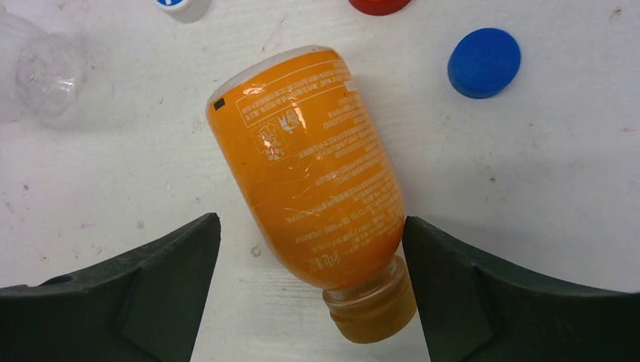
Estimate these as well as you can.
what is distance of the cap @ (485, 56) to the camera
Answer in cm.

14.9 centimeters

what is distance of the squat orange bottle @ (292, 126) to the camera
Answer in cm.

11.1 centimeters

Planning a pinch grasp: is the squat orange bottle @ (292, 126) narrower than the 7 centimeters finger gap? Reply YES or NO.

YES

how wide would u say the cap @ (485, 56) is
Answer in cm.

2.9 centimeters

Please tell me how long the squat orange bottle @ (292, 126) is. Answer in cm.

11.5 centimeters

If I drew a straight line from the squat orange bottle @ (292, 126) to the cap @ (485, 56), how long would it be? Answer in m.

0.101 meters

